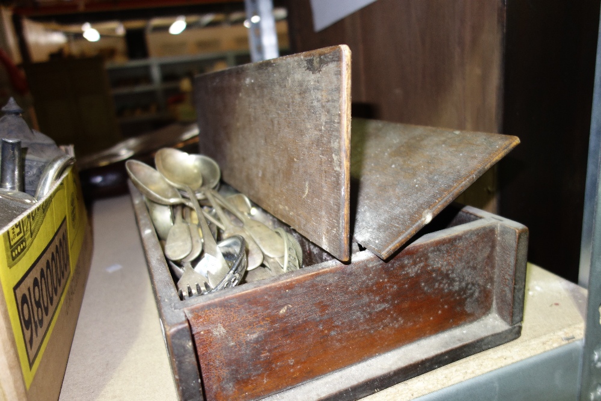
Does the spoon handle at <208, 238> appear closer to the camera than the silver plate spoon at <192, 183> in this picture? Reply YES or NO.
YES
What's the z-distance of the spot at pixel <461, 236> from the camera, in millimetres? Leave out the unit.
376
Can you tell how far the spot at pixel <14, 167> is from the camera, in millimetres? Leave out the unit.
425
Out of the spot at pixel <352, 335> and the spot at pixel <490, 198>, which one is the farther away?
spot at pixel <490, 198>
How far apart, point to point, are the silver plate spoon at <192, 183> and the spoon handle at <208, 238>, in millimetres? Leave out the unit.
152
Could you work out the distance between the spot at pixel <461, 236> and the spot at pixel <352, 335>, in millimetres? Leave out the unit.
107
Please give distance of the spot at pixel <14, 167> from the spot at pixel <490, 198>. (in millimetres) Leave out the unit.
429
